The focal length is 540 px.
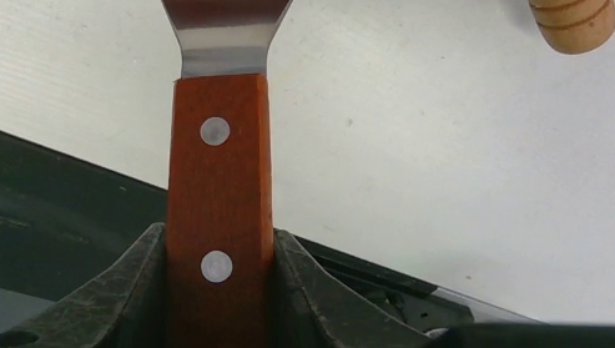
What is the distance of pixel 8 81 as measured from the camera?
258 millimetres

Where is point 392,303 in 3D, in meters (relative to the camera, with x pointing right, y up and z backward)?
(0.061, -0.095, -0.412)

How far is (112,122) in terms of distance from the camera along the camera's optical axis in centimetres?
28.7

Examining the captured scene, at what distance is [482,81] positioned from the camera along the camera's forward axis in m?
0.317

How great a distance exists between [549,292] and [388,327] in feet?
1.457

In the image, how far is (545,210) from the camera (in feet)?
1.324

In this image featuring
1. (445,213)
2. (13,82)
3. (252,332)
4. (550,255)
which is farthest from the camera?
(550,255)

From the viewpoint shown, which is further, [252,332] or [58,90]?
[58,90]

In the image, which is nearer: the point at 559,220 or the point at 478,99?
the point at 478,99

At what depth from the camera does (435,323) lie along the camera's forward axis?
461 mm

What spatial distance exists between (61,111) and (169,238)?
0.630ft

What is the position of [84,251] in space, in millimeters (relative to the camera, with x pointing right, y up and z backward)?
(-149, -52, -345)

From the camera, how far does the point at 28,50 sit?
24.9cm

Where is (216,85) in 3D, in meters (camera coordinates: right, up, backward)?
(-0.023, 0.022, -0.134)

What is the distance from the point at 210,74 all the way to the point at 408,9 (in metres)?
0.165

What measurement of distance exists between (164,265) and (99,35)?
0.590 feet

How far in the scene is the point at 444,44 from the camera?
29.5 cm

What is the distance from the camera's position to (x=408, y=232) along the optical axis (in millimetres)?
394

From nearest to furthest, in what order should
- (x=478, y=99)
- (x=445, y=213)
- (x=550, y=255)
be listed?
(x=478, y=99) < (x=445, y=213) < (x=550, y=255)

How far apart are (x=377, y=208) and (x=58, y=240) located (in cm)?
21.2

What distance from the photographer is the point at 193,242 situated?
11.8 centimetres

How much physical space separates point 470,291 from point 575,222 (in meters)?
0.094
